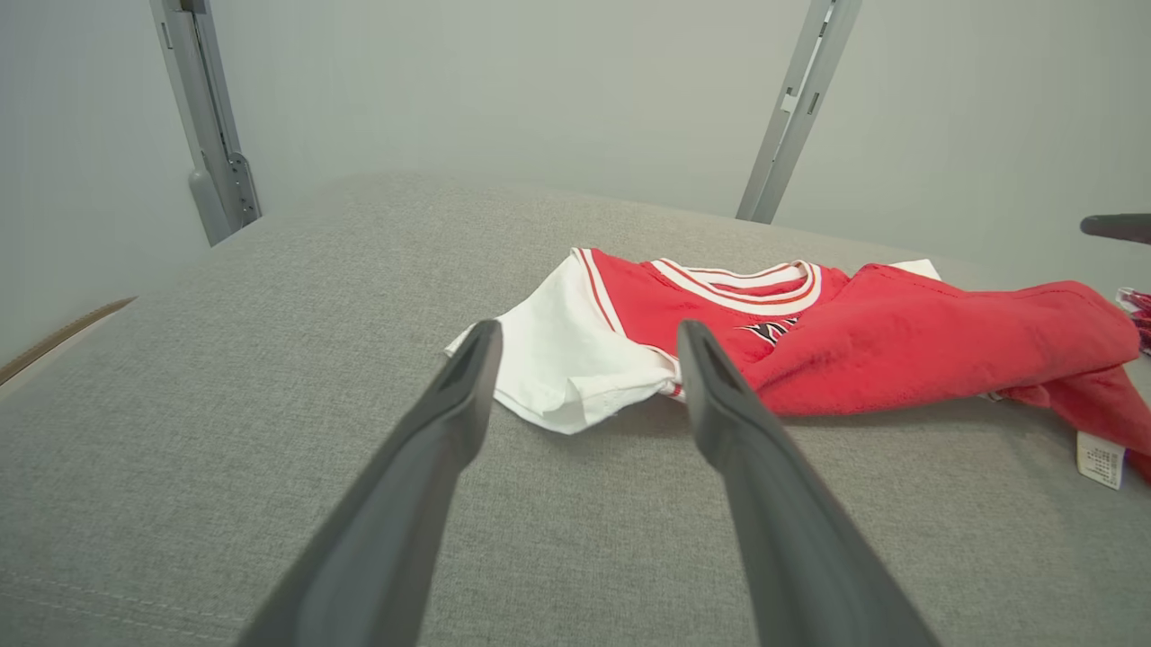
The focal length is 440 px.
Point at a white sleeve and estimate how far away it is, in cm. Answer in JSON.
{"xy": [577, 358], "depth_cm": 24.8}
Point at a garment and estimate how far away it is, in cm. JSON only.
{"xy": [881, 340], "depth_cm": 27.3}
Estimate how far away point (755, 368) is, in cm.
24.4
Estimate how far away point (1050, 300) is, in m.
0.28
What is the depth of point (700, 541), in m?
0.21
